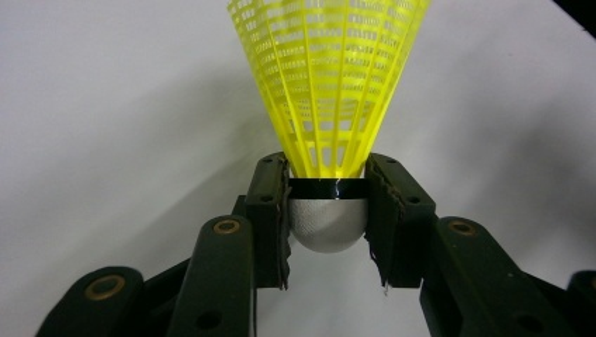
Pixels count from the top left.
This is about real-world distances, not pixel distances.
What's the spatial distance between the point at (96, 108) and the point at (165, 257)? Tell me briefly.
Just about 71 millimetres.
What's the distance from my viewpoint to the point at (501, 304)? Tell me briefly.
Depth: 48 millimetres.
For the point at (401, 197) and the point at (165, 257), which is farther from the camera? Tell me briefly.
I'd go with the point at (165, 257).
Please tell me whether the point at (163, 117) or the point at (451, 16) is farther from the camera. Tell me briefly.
The point at (451, 16) is further away.
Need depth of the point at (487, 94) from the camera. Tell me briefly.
I'd estimate 185 millimetres.
